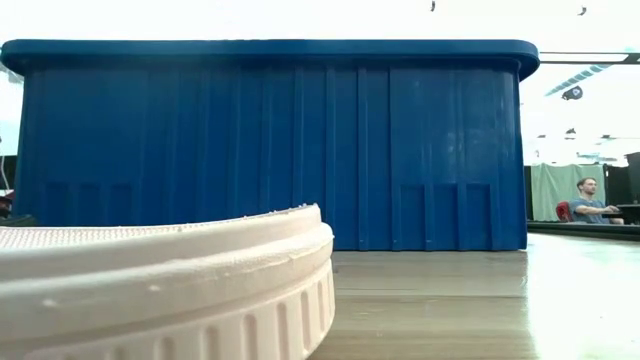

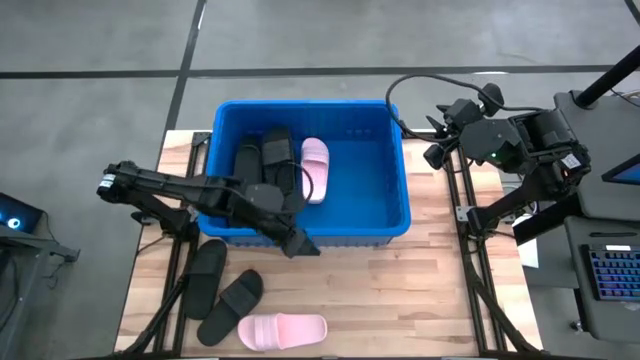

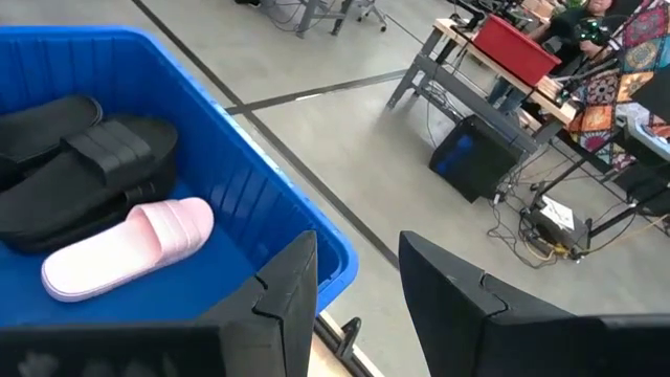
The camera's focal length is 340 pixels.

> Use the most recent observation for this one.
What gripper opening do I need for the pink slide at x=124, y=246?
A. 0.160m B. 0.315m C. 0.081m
C
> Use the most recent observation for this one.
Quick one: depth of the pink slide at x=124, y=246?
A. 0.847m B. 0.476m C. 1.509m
B
